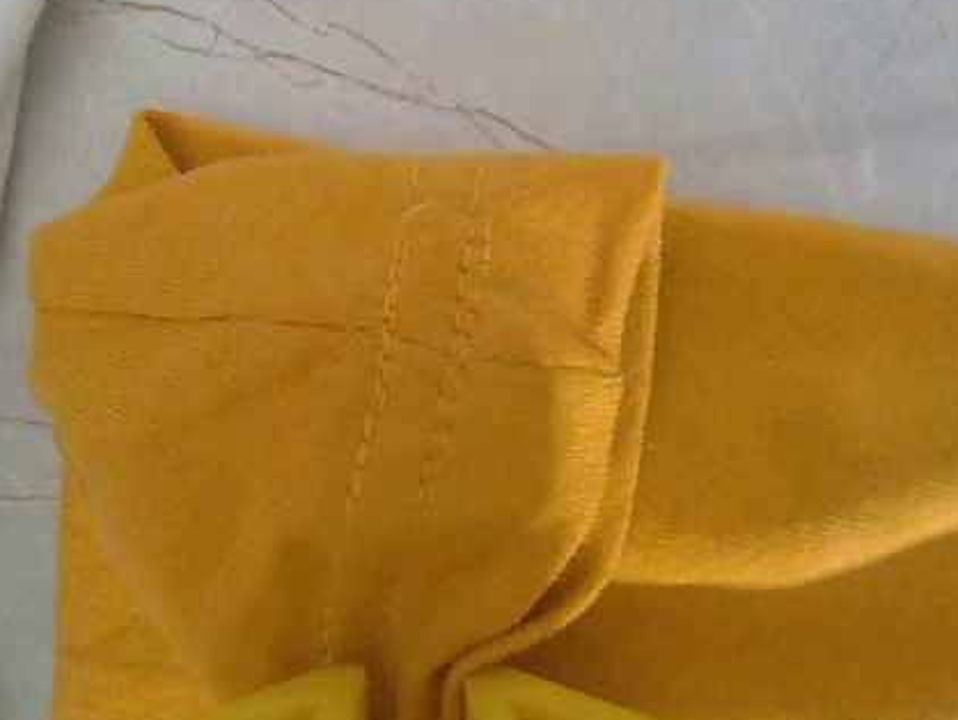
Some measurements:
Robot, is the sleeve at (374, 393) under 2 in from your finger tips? yep
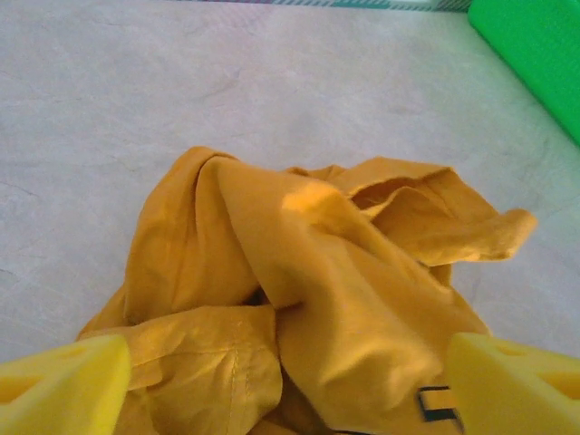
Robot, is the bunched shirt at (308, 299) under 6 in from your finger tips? yep
